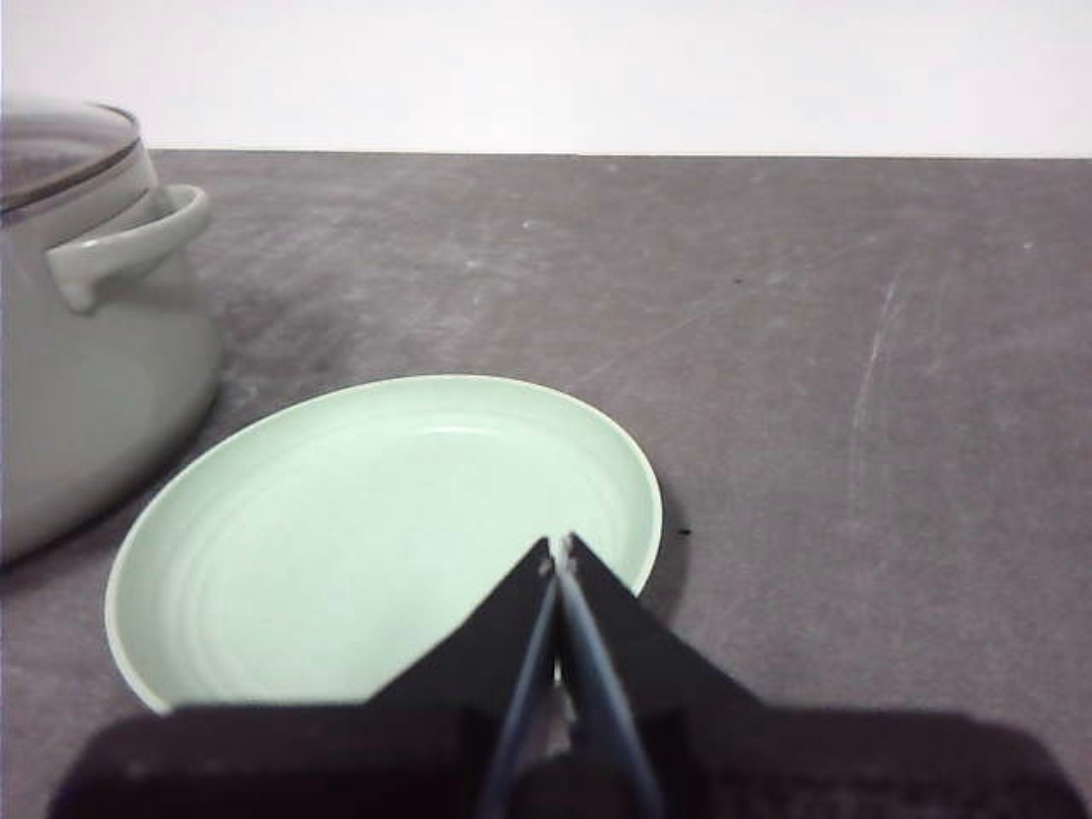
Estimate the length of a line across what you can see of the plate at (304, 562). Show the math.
Actual size ≈ 19.9 cm
Opposite edges: (110, 637), (626, 435)
Size in the image = √((626 - 110)² + (637 - 435)²) = 554 px
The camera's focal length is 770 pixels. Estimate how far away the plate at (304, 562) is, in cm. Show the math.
Depth = focal length · actual size / size in the image = 770 · 19.9 / 554 = 27.7 cm
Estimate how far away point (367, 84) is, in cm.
80.5
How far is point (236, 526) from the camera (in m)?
0.32
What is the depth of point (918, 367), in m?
0.40
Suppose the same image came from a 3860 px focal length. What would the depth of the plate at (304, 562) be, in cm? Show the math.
Depth = focal length · actual size / size in the image = 3860 · 19.9 / 554 = 138.7 cm
